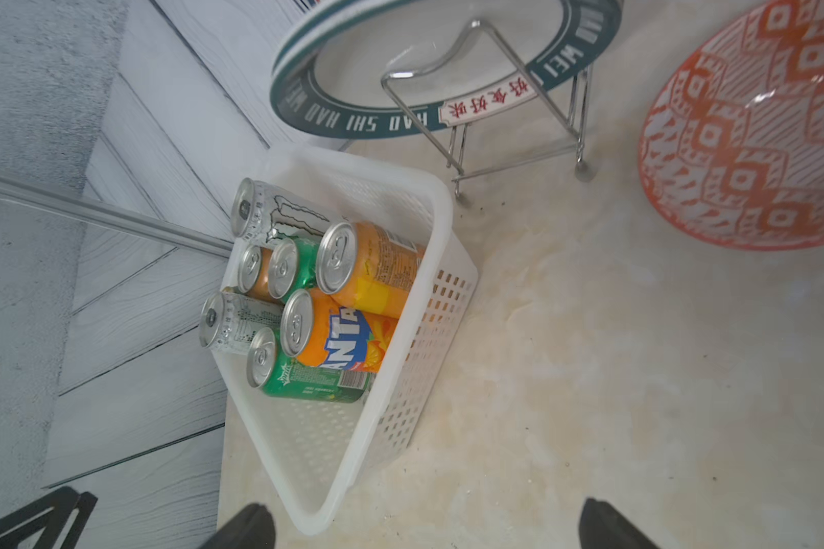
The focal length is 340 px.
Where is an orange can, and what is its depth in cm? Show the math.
Location: (368, 262)
Edge pixels: (349, 307), (380, 227)
Apparent span = √((380 - 349)² + (307 - 227)²) = 86 px
Physical span ≈ 6.6 cm
Distance from the camera = focal length × physical span / apparent span = 340 × 6.6 / 86 = 26.1 cm
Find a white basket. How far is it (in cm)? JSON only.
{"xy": [320, 443], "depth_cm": 35.1}
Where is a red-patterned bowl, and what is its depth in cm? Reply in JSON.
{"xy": [783, 143], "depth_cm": 18.5}
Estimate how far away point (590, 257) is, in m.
0.25
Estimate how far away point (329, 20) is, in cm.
14.0
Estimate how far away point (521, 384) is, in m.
0.27
